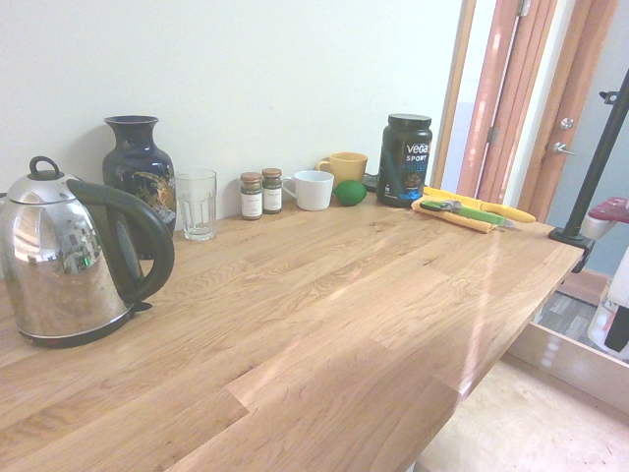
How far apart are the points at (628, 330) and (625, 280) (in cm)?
12.6
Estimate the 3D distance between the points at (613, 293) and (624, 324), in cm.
10.9
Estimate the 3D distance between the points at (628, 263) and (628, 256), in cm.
0.7
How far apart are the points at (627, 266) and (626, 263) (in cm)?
0.4
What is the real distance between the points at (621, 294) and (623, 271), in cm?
2.3
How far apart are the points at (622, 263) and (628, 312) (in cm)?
11.5
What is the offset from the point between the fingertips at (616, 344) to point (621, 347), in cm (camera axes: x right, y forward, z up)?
-0.3, -1.1, 0.0
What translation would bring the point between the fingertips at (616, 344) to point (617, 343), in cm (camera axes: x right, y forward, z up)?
-0.6, -1.0, 0.4
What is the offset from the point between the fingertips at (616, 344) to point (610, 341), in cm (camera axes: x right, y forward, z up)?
-1.1, -0.4, 0.5
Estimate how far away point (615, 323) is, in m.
0.463
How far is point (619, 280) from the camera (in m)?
0.380
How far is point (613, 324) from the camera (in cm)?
46.6
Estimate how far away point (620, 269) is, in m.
0.378
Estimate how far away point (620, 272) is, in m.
0.378
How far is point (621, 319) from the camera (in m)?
0.456
